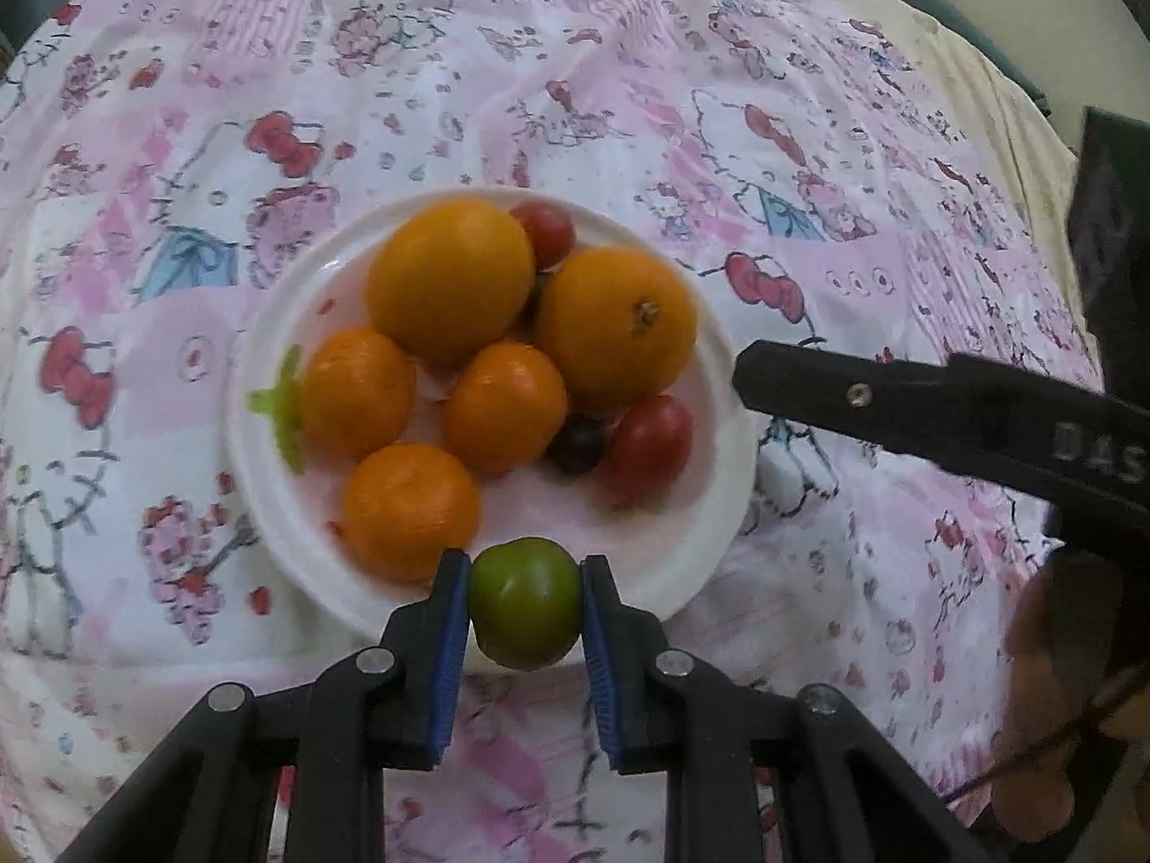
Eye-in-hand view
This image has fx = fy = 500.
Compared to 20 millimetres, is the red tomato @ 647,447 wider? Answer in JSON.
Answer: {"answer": true}
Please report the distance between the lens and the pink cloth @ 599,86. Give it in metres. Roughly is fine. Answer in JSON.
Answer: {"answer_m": 0.27}
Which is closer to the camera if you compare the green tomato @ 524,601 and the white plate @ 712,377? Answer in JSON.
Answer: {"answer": "green tomato"}
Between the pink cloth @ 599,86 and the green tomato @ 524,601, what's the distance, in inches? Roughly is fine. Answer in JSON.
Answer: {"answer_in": 13}
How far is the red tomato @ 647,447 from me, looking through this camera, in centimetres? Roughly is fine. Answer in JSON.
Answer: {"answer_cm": 17}
